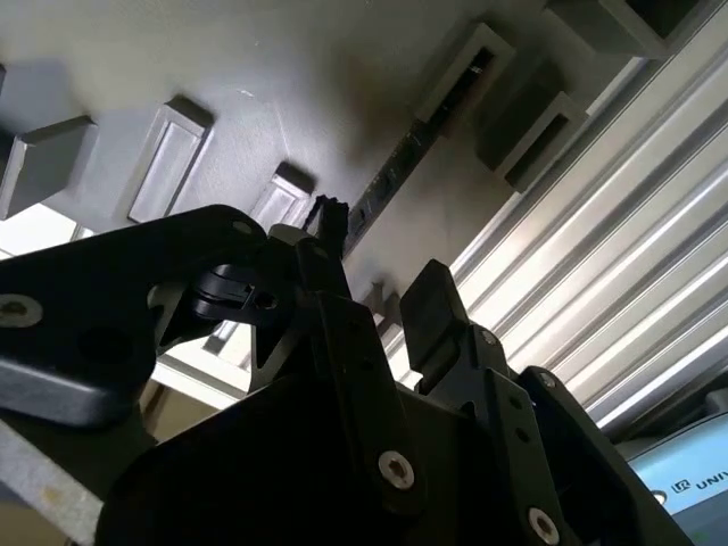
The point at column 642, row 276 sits 8.7 in from the camera.
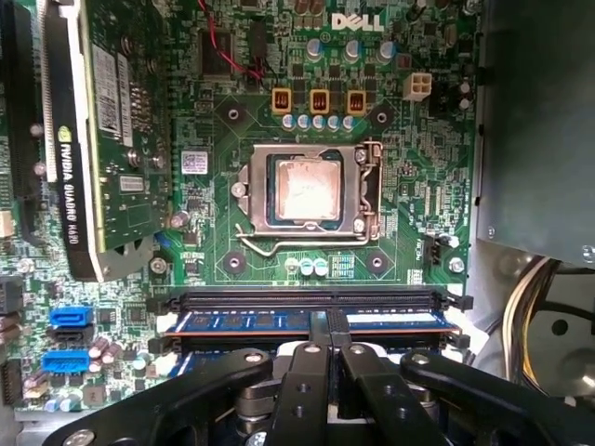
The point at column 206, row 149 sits 7.3 in from the camera.
